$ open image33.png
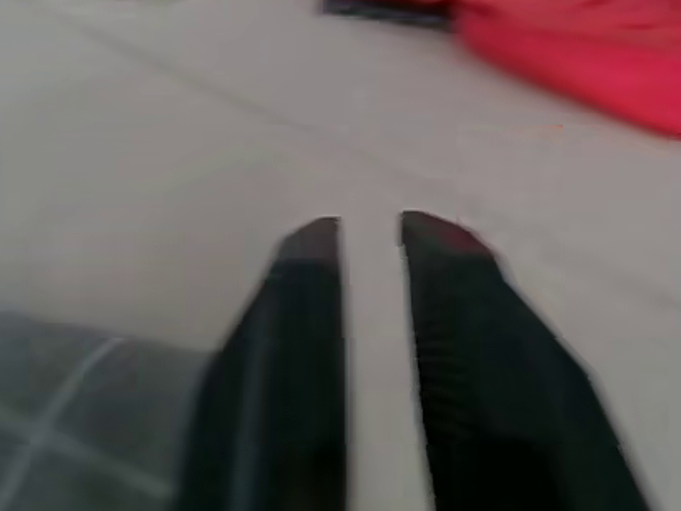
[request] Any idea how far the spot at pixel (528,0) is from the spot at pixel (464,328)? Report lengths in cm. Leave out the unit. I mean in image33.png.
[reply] 45.5
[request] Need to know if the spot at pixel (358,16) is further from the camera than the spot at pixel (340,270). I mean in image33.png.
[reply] Yes.
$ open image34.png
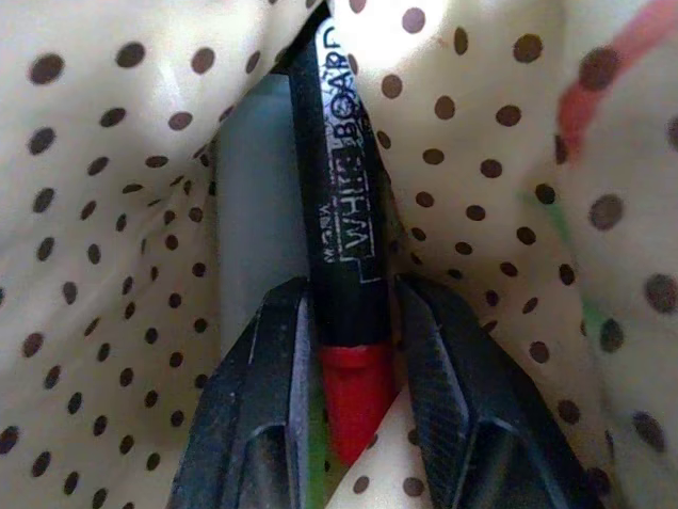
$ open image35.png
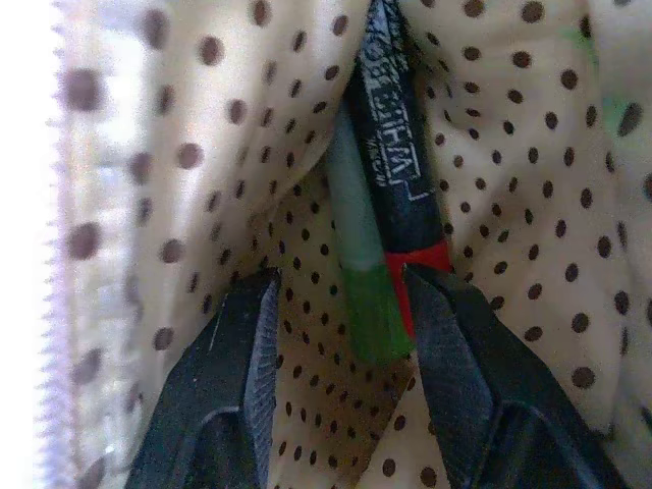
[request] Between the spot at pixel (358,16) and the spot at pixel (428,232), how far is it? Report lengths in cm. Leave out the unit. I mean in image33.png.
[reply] 45.0
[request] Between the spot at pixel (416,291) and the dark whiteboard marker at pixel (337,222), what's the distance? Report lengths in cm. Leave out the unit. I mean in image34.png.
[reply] 2.2
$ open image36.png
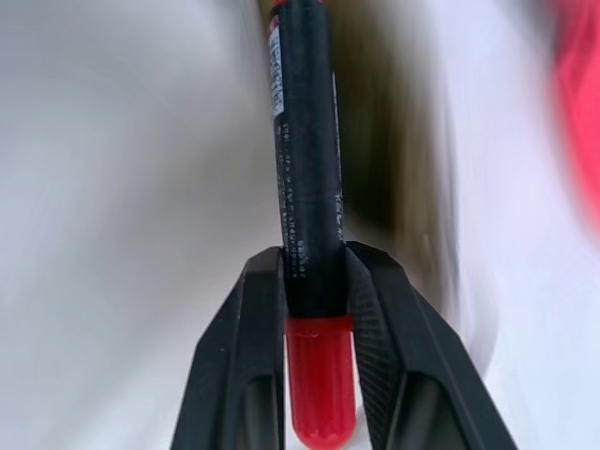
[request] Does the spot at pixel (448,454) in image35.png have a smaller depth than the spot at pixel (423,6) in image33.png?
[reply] Yes.
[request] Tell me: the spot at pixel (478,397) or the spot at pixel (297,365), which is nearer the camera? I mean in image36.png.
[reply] spot at pixel (478,397)
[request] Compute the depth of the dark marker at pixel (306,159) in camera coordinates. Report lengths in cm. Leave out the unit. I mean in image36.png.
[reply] 9.0
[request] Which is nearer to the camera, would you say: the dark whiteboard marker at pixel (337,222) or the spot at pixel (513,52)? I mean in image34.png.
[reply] spot at pixel (513,52)
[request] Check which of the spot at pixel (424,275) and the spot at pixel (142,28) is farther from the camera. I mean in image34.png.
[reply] spot at pixel (424,275)
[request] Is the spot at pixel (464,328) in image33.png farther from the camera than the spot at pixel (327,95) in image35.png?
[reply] No.
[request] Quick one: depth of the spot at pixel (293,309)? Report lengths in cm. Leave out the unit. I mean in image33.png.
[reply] 7.0
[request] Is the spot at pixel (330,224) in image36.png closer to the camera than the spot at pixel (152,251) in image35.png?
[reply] No.
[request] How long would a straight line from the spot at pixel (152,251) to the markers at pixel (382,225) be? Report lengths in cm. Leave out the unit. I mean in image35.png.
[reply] 6.9
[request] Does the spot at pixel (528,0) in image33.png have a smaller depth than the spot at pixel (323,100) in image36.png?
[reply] No.
